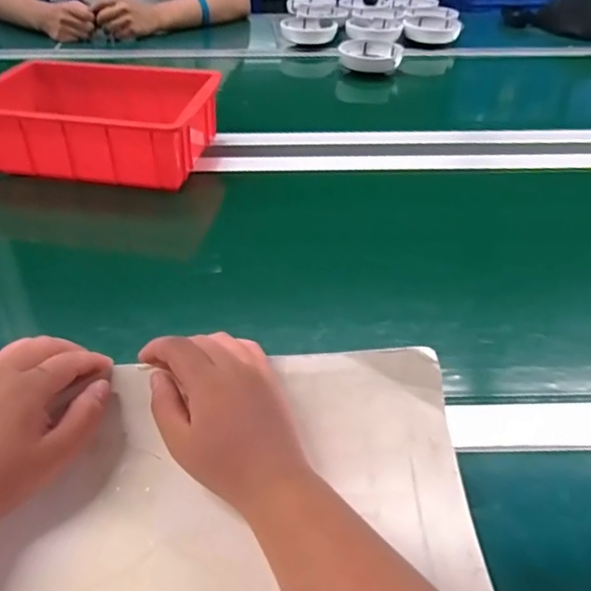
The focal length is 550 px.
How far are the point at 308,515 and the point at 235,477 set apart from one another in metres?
0.044

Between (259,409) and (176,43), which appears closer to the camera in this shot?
(259,409)

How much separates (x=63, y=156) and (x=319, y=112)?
3.741ft

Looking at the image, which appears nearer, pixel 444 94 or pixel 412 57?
pixel 412 57

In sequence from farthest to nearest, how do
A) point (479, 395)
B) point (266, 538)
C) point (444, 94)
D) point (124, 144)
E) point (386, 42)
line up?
point (444, 94), point (386, 42), point (124, 144), point (479, 395), point (266, 538)

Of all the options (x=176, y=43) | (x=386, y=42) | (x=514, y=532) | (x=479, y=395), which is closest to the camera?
(x=514, y=532)

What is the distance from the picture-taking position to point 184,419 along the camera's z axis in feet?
1.017

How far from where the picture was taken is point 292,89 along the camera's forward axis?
156.3cm

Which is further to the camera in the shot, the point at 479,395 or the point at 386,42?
the point at 386,42

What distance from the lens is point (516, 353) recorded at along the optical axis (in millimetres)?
474

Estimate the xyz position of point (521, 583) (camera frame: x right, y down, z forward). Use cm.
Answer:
(12.9, 16.5, 31.9)

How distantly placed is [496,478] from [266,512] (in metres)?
0.169

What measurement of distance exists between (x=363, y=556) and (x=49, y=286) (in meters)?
0.672

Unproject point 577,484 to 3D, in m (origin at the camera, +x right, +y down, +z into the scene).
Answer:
(0.185, 0.125, 0.372)

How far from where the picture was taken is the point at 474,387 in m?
0.436

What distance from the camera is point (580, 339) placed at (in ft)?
1.619

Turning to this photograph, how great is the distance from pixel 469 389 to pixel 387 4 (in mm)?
1168

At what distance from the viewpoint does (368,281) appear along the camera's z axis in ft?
1.809

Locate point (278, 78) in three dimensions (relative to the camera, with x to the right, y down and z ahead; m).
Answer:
(-0.050, -0.586, 1.521)

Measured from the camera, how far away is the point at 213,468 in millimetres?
298

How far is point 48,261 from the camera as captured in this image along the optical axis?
75.6 centimetres

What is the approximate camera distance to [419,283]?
54.7 centimetres

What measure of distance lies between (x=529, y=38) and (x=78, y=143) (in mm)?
1155
